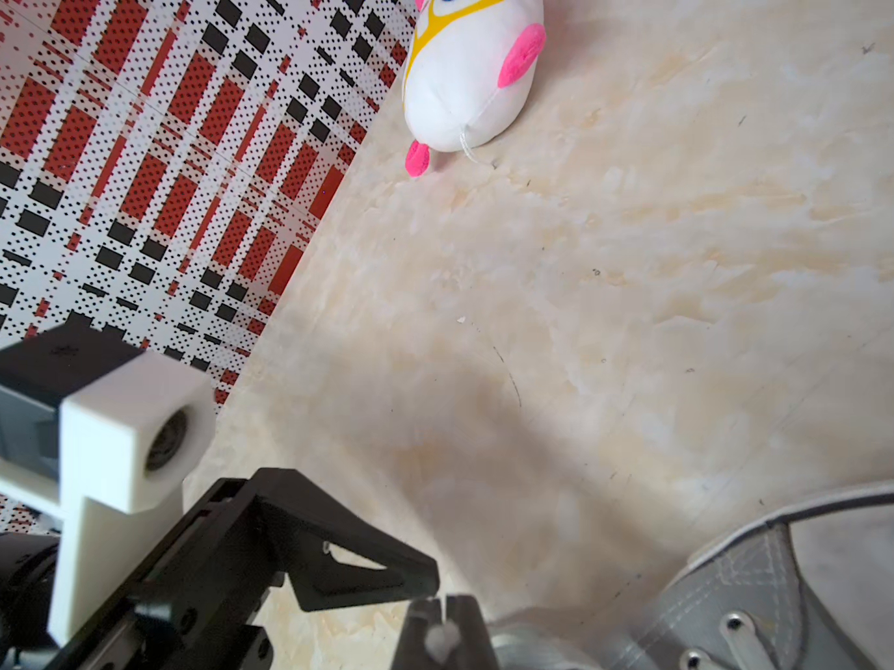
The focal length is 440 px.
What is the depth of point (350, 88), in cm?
56.9
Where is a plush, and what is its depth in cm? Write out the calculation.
Location: (475, 50)
Edge pixels: (403, 88), (530, 88)
Size in the image = 530 - 403 = 127 px
Physical size ≈ 9.2 cm
Depth = focal length × physical size / size in the image = 440 × 9.2 / 127 = 31.9 cm
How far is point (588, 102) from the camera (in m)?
0.297
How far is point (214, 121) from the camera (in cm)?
50.5
